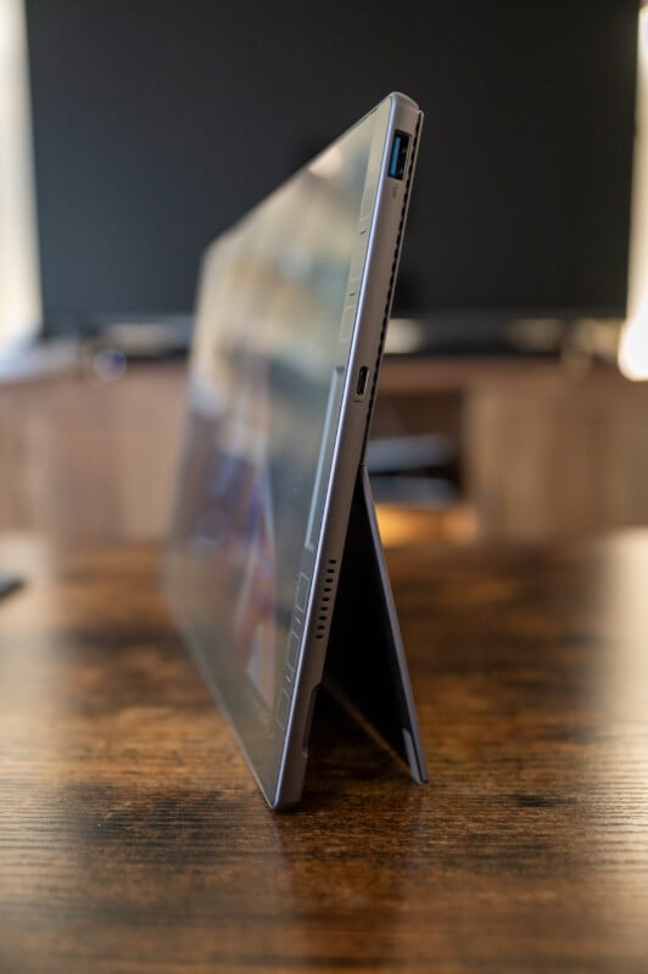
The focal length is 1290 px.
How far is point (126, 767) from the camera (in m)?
0.379
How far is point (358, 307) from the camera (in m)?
0.340
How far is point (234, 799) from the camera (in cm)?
35.7
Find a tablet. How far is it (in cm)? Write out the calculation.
Position in the image: (296, 454)
Edges: (272, 805), (345, 133)
Span in pixels = √((345 − 272)² + (805 − 133)²) = 676 px
Physical span ≈ 20.5 cm
Depth = focal length × physical span / span in pixels = 1290 × 20.5 / 676 = 39.1 cm
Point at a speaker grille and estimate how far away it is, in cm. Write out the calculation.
Position in the image: (327, 600)
Edges: (319, 638), (334, 558)
Span in pixels = √((334 − 319)² + (638 − 558)²) = 81 px
Physical span ≈ 2.2 cm
Depth = focal length × physical span / span in pixels = 1290 × 2.2 / 81 = 35.0 cm
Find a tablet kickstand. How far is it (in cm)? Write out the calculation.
Position in the image: (370, 638)
Edges: (358, 470), (417, 779)
Span in pixels = √((417 − 358)² + (779 − 470)²) = 315 px
Physical span ≈ 9.3 cm
Depth = focal length × physical span / span in pixels = 1290 × 9.3 / 315 = 38.1 cm
